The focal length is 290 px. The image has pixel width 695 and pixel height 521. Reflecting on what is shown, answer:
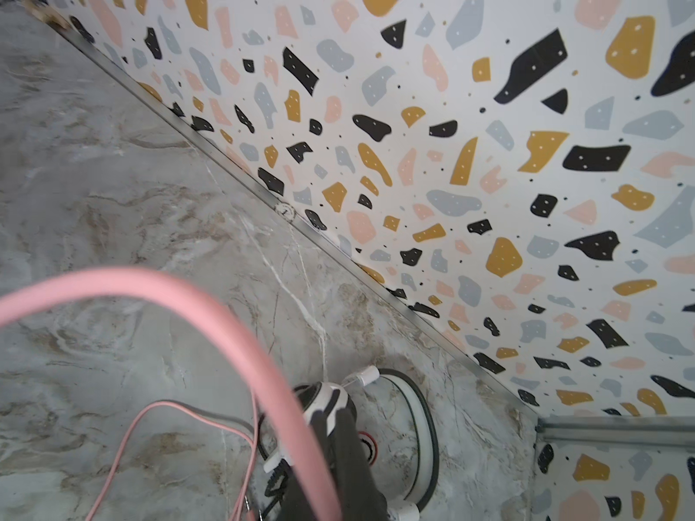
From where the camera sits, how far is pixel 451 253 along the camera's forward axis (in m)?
0.43

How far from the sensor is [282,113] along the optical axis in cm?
40.6

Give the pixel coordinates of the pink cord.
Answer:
(191, 289)

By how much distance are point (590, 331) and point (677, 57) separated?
11.98 inches

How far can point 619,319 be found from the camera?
1.237ft

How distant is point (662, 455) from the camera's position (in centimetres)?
44.3

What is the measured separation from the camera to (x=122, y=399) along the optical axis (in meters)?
0.31

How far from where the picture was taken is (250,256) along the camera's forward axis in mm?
441

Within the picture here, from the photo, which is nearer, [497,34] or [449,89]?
[497,34]

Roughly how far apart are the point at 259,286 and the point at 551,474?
0.59 metres

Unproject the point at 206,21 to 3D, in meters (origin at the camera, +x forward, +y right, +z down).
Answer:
(0.362, -0.182, -0.287)

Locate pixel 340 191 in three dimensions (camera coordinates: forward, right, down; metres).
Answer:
(0.453, -0.013, -0.100)

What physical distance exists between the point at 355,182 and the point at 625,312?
1.194 ft

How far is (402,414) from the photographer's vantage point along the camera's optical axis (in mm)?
448

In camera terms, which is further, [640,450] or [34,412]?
[640,450]

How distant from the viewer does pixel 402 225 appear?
44.1 centimetres

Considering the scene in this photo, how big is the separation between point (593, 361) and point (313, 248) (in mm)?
440

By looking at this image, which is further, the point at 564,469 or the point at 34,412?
the point at 564,469
